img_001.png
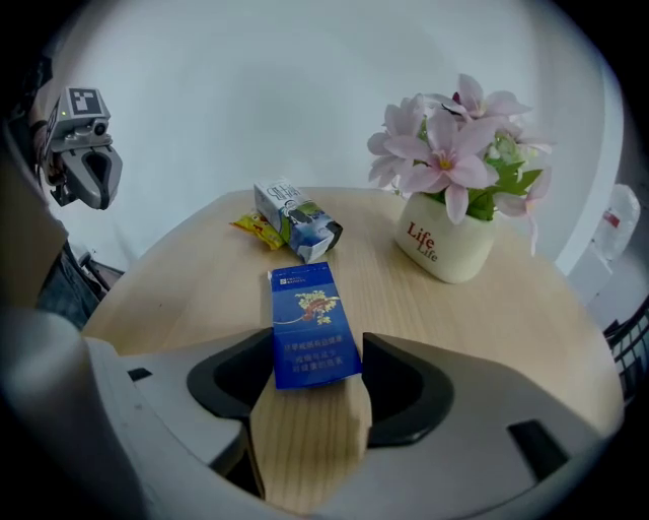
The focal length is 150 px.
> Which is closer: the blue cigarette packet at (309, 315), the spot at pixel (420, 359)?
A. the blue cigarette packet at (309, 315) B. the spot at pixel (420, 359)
B
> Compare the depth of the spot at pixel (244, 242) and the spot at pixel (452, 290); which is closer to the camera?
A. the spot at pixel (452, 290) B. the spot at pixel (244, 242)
A
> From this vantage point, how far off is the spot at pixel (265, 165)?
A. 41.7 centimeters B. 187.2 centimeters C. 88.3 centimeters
A
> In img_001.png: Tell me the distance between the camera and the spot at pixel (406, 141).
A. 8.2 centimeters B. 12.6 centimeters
A
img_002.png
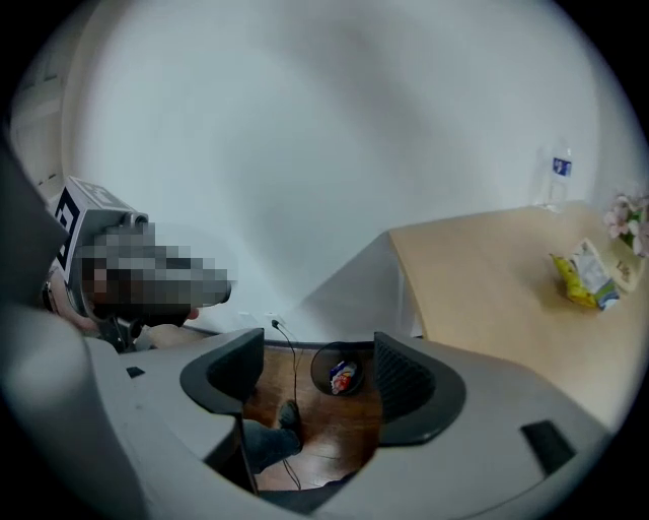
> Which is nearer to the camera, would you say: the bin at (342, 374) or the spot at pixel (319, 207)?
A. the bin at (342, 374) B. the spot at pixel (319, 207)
B
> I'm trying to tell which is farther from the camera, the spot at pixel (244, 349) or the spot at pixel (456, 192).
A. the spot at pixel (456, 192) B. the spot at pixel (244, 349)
A
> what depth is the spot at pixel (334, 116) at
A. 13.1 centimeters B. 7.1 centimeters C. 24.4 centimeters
C
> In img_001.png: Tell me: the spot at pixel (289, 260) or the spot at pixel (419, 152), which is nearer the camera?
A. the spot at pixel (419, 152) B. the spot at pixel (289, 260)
A
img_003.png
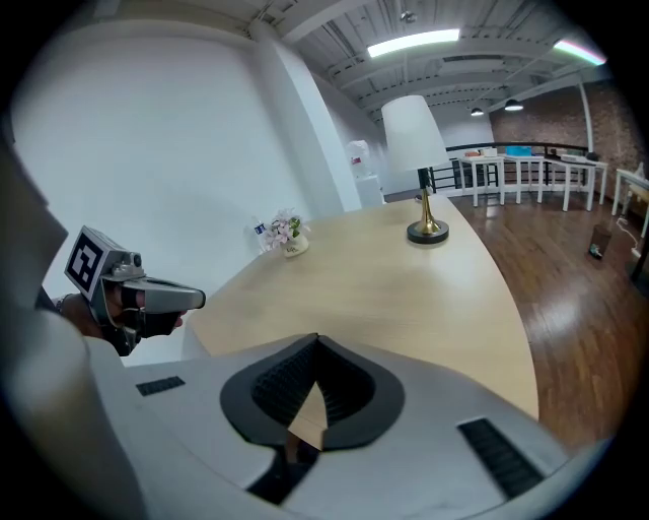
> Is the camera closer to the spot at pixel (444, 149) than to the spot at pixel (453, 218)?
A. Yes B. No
A
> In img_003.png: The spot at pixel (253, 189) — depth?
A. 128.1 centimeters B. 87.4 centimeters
B
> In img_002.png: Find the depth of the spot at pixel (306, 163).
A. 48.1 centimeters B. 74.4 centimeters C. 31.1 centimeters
C
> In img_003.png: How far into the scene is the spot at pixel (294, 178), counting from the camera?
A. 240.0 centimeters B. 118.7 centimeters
B
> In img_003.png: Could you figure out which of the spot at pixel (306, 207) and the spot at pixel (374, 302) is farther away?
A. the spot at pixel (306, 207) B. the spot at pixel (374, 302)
A
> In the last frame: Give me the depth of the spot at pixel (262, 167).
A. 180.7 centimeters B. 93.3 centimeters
B
